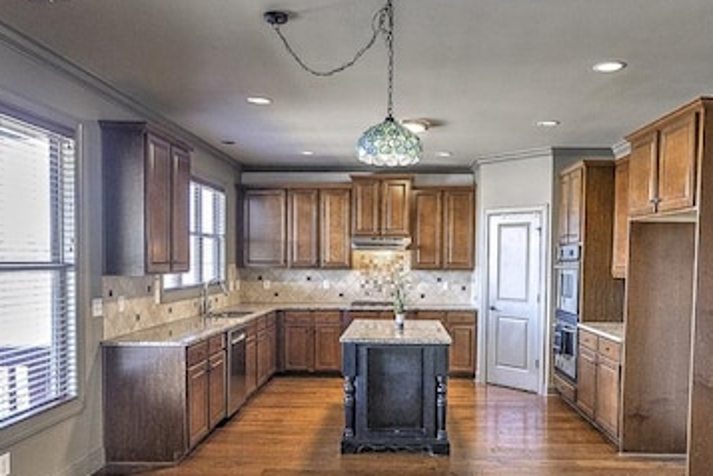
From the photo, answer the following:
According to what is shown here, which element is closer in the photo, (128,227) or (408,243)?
(128,227)

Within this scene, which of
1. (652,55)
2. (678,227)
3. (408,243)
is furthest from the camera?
(408,243)

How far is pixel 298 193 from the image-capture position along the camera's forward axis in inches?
302

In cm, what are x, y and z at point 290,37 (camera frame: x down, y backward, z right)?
(-108, -326, -35)

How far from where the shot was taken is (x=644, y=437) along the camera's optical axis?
4291 millimetres

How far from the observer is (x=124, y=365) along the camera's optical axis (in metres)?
4.23

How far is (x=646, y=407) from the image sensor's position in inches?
169

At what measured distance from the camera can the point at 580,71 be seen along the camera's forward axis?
12.3 ft

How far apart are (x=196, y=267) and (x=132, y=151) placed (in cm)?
218

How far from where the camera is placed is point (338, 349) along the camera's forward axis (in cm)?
719

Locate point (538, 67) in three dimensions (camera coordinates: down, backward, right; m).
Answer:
(-1.07, -3.68, 1.15)

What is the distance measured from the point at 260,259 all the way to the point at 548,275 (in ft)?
12.0

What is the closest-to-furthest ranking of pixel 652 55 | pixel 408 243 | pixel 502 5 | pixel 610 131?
1. pixel 502 5
2. pixel 652 55
3. pixel 610 131
4. pixel 408 243

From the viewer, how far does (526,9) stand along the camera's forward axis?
2818 millimetres

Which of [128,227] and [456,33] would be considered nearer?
[456,33]

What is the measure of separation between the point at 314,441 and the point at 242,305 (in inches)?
132

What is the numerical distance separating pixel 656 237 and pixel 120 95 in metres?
4.13

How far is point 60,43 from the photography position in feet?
11.5

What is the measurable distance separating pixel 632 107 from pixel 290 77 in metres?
2.71

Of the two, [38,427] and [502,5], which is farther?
[38,427]

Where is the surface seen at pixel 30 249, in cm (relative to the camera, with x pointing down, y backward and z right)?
(8, -358, -193)

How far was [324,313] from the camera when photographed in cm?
726

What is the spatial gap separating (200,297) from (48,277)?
2.61 m
